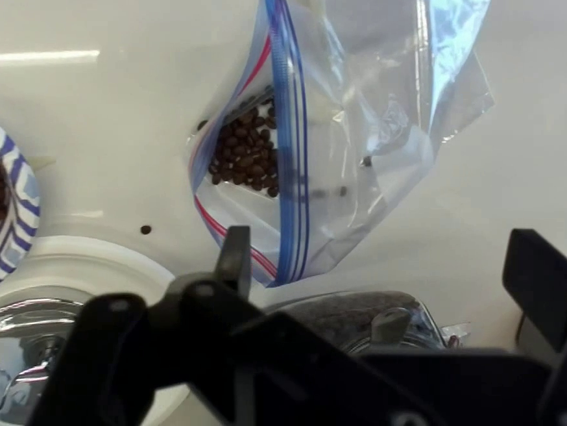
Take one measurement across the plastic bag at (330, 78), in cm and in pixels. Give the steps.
Physical size ≈ 14.0 cm
Edge pixels: (257, 9), (428, 171)
Size in the image = √((428 − 257)² + (171 − 9)²) = 236 px
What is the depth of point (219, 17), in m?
0.327
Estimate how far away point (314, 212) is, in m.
0.291
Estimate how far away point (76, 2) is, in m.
0.301
